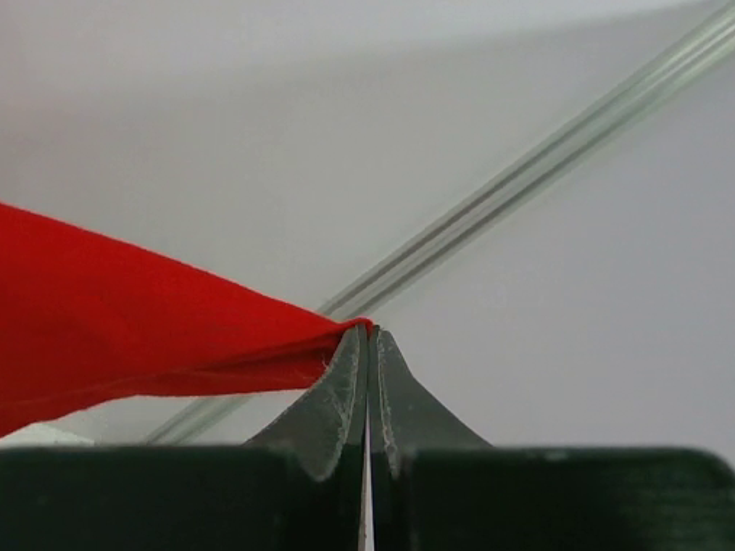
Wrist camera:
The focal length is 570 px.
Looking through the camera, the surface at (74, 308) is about 16.4 centimeters away.
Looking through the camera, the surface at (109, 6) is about 40.6 centimeters away.
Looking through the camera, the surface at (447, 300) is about 59.4 centimeters away.
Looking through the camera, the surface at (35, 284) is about 16.2 centimeters away.
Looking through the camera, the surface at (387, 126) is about 51.5 centimeters away.
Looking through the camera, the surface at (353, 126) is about 50.8 centimeters away.
